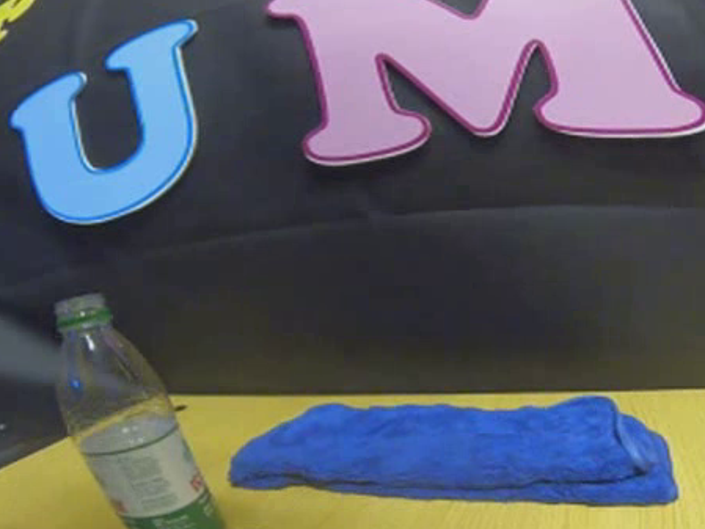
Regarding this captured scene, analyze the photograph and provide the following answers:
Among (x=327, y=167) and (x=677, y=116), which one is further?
(x=327, y=167)

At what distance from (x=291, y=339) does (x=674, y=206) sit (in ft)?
1.54

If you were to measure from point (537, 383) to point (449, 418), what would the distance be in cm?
14.7

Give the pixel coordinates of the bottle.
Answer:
(137,446)

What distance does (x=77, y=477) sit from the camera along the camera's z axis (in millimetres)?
505

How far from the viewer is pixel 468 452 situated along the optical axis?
0.38 m

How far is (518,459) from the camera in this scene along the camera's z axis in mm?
352

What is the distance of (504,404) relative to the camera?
52.6cm

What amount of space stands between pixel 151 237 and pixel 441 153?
0.39 meters

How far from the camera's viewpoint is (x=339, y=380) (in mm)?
639

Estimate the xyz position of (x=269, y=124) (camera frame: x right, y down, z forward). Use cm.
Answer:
(-8.8, -17.8, 54.5)

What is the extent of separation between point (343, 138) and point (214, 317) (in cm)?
31.9

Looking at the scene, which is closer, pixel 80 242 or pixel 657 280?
pixel 657 280

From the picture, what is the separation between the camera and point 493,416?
1.477ft

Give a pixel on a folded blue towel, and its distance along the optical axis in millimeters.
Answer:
(457,451), 383 millimeters

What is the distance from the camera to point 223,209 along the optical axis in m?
0.60

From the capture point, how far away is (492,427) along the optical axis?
0.42 metres

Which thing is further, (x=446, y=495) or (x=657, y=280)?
(x=657, y=280)

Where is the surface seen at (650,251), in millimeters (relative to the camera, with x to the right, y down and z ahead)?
(284, -34, 449)
